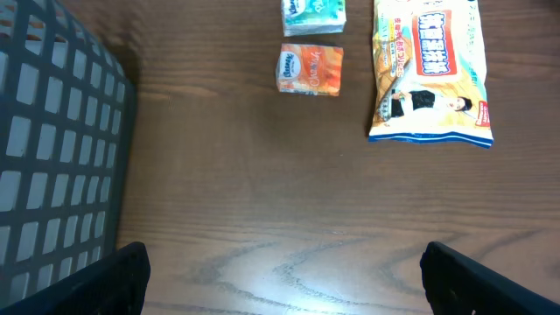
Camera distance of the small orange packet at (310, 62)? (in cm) 32.8
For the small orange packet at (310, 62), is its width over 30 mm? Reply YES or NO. YES.
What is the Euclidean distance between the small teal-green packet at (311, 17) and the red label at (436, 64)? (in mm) 150
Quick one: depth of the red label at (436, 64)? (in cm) 31.0
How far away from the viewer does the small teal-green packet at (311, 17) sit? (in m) 0.333
